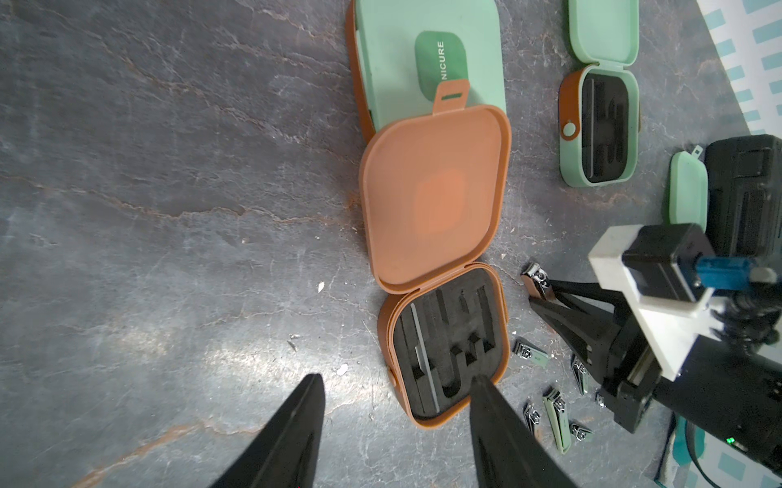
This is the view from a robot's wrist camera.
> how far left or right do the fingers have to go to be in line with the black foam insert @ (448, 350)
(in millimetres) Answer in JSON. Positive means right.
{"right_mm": 43}
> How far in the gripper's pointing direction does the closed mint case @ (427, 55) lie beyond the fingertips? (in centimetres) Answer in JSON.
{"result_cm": 14.1}
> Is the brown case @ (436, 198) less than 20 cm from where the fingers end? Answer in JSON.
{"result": true}
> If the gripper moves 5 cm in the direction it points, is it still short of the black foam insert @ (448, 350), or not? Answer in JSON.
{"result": true}
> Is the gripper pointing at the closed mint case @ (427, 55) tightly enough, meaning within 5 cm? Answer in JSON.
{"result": false}
